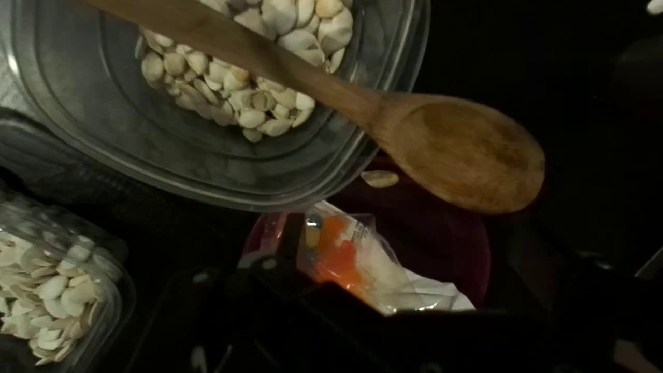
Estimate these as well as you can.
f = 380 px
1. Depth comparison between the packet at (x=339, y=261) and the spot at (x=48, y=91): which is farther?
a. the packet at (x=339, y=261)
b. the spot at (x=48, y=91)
a
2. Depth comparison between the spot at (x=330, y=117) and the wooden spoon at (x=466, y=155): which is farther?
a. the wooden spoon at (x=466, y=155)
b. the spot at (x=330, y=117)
b
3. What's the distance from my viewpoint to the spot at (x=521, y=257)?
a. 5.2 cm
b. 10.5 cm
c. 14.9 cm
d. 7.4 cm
c
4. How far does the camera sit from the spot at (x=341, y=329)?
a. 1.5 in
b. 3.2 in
b
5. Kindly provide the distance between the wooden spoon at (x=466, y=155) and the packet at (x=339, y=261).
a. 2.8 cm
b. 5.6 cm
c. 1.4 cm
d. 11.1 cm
d
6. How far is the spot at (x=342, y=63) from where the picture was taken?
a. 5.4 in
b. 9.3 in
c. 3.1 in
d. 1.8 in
b
